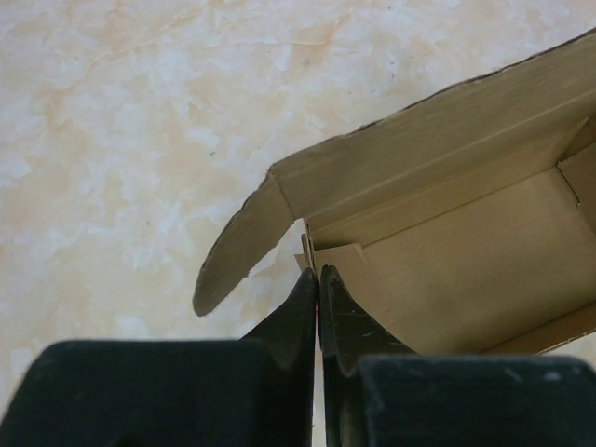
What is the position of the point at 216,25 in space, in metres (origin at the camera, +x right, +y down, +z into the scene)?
(-0.064, -0.156, 0.320)

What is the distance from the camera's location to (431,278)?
24.8 centimetres

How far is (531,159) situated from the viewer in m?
0.228

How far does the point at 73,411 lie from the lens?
31 millimetres

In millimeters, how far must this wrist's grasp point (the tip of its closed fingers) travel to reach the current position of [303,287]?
29

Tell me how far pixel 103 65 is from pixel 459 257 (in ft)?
0.964

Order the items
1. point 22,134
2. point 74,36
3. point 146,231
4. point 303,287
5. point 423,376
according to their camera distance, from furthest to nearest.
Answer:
point 74,36
point 22,134
point 146,231
point 303,287
point 423,376

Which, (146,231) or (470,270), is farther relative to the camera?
(146,231)

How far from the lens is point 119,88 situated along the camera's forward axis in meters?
0.306

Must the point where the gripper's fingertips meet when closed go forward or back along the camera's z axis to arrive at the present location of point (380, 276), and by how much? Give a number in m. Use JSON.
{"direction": "forward", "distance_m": 0.101}

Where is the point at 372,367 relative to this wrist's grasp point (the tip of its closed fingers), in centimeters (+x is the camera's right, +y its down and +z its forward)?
(-0.3, -0.7, -11.6)

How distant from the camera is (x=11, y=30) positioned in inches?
12.79

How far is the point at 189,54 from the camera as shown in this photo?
1.026ft

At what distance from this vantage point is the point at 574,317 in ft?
0.757

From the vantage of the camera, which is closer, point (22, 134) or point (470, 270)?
point (470, 270)

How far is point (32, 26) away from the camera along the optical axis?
12.81 inches

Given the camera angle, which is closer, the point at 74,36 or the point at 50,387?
the point at 50,387

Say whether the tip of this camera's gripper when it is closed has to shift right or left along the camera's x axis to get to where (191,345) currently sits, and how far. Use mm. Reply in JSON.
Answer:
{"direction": "left", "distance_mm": 18}

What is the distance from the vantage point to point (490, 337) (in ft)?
0.778

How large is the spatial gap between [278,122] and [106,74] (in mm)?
137

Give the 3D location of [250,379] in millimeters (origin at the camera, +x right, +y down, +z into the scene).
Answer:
(-4, 12, 32)

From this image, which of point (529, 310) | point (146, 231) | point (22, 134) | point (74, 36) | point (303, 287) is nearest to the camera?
point (303, 287)

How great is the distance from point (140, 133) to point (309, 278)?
218 millimetres

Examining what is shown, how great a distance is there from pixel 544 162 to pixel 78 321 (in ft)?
1.000

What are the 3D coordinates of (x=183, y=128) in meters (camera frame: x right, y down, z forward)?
(-0.081, -0.068, 0.293)

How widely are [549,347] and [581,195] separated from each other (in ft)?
0.317

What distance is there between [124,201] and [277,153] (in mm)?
108
